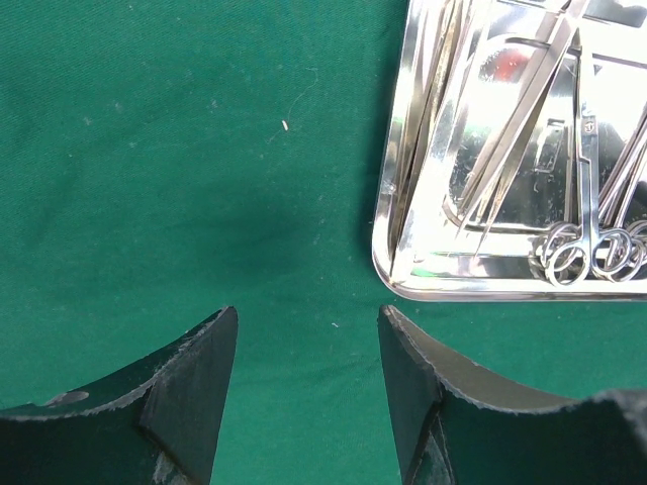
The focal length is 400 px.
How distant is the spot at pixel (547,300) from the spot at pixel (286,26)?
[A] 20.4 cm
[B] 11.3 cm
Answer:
[A] 20.4 cm
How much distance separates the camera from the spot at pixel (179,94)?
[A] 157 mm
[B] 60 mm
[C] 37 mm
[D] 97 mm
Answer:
[A] 157 mm
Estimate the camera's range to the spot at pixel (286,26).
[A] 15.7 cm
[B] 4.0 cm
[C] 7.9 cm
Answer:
[A] 15.7 cm
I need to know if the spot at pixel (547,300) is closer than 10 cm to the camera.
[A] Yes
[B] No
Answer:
[B] No
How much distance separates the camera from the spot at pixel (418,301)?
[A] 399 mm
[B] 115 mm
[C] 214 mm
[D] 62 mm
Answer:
[C] 214 mm
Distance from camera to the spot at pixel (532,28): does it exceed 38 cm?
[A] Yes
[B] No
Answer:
[B] No
